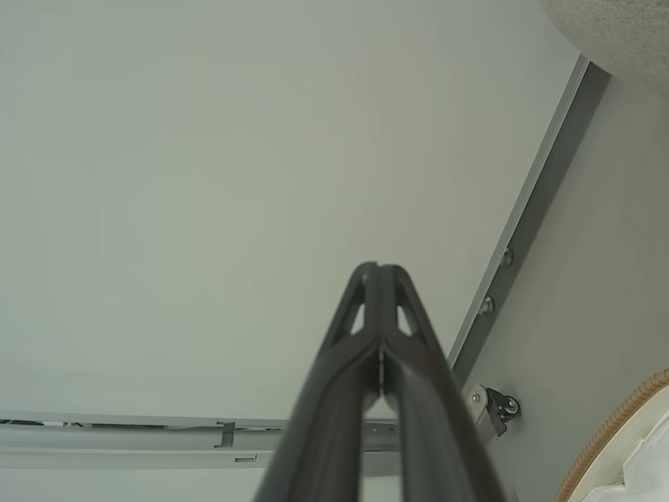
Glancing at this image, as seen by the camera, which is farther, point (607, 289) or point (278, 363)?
point (278, 363)

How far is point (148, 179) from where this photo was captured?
61.8 centimetres

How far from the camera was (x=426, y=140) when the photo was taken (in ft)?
2.07

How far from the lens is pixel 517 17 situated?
0.56m

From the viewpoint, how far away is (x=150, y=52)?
0.54 m

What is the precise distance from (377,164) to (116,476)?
643 mm

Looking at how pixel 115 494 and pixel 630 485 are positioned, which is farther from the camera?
pixel 115 494

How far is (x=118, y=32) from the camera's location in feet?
1.72

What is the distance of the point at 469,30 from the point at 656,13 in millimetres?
403

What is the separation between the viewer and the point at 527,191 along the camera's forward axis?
0.69 m

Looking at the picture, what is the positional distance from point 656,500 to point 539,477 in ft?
0.99

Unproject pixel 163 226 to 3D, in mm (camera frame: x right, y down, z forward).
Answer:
(-245, -35, 658)

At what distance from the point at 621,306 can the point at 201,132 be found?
600 millimetres

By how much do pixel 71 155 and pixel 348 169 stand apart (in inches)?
14.24

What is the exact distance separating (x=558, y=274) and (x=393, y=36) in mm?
443

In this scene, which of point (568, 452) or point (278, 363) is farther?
point (278, 363)

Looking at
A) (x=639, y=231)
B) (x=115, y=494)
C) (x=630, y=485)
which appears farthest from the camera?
(x=115, y=494)

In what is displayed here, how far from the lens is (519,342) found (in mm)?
774

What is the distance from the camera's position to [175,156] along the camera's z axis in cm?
60.6

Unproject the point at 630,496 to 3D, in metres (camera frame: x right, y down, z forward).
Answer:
(0.289, 0.241, 0.415)

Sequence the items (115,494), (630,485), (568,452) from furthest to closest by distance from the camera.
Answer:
(115,494)
(568,452)
(630,485)

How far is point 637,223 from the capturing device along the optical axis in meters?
0.55

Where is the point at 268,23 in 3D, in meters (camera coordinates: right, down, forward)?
(-0.079, -0.275, 0.537)
